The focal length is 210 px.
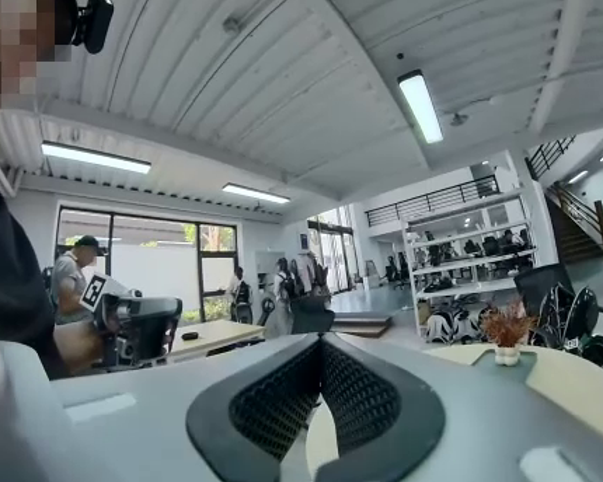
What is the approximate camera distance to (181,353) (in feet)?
5.003

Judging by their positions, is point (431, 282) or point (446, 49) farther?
point (431, 282)

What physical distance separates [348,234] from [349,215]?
58.0 cm

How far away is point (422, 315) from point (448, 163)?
105.51 inches

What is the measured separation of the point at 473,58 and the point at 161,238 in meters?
5.465

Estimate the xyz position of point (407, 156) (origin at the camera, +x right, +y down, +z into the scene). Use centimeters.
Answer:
(176.2, -142.3, 310.9)

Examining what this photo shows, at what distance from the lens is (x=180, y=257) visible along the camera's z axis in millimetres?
4107

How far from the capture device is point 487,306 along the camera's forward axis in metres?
2.203

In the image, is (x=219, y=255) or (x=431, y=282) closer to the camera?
(x=431, y=282)

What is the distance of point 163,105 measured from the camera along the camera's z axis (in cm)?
163.6

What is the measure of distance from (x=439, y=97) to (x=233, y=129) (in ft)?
7.822

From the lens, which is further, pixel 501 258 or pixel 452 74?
pixel 501 258

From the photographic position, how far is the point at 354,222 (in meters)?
5.801

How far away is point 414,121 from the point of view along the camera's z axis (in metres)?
2.112

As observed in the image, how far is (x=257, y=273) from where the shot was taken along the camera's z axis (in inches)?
175.78

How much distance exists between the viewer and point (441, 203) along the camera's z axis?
6.659m

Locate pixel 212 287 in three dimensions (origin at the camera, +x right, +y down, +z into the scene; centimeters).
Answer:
(-194.4, 102.8, 442.7)

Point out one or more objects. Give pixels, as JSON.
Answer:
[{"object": "tabletop", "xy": [577, 393]}]
